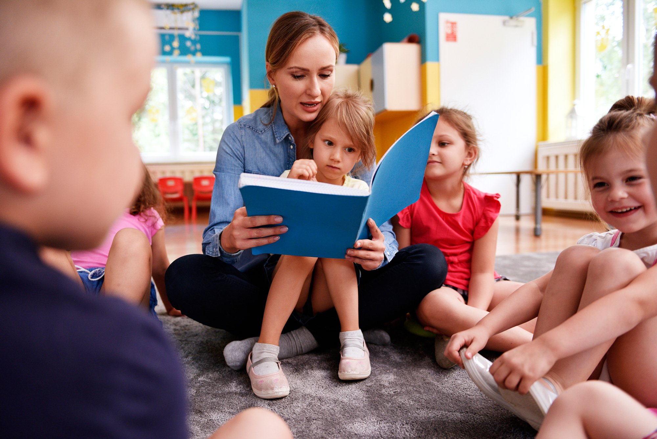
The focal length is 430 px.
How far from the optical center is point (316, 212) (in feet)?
2.40

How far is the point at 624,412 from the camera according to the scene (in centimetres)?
46

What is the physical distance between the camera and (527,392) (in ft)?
1.94

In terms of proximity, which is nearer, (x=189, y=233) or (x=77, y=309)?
(x=77, y=309)

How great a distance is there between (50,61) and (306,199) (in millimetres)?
478

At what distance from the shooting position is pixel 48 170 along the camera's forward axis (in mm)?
246

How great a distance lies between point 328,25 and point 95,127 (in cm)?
97

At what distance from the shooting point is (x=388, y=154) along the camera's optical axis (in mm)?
752

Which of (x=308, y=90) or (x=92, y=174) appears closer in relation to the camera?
(x=92, y=174)

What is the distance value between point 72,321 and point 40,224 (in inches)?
2.4

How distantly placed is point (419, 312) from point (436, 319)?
61 mm

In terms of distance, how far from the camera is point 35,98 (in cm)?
23

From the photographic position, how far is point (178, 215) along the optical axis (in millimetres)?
5348

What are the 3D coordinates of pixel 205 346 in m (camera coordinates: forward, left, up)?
(1.14, 0.32, -0.33)

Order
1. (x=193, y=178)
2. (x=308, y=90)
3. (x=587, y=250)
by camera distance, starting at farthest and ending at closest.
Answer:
(x=193, y=178), (x=308, y=90), (x=587, y=250)

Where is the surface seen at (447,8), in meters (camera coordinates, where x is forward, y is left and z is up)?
(4.07, -1.12, 1.99)

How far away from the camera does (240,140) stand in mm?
1102

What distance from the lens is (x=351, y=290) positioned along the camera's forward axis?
97 centimetres

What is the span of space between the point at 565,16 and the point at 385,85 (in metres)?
1.89

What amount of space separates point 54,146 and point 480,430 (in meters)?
0.73

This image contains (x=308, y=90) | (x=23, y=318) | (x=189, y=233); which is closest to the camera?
(x=23, y=318)

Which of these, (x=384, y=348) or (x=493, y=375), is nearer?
(x=493, y=375)

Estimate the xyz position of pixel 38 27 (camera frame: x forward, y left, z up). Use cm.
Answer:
(24, 16, 11)
